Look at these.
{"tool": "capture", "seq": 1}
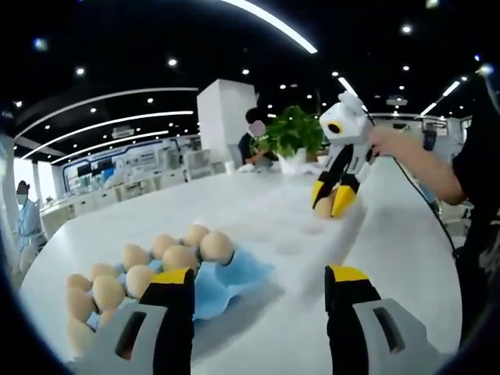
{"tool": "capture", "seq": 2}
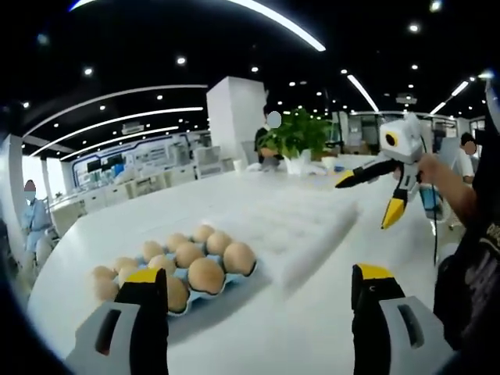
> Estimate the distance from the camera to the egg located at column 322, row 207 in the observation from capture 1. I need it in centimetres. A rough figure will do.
25 cm
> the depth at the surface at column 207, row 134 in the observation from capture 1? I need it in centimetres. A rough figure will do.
365 cm
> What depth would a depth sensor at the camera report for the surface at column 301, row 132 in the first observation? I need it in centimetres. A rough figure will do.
68 cm
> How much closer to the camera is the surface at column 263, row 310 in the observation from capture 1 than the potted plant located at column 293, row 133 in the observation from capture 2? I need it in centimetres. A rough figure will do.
59 cm
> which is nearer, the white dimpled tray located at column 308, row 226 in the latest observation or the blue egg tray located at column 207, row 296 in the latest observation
The blue egg tray
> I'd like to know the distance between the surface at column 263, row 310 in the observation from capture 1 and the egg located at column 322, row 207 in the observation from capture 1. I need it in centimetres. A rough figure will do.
18 cm
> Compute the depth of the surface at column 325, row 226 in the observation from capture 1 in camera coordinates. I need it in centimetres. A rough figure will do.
22 cm
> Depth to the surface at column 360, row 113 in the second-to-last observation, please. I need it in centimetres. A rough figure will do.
21 cm
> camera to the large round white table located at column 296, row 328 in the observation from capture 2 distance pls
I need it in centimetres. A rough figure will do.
12 cm
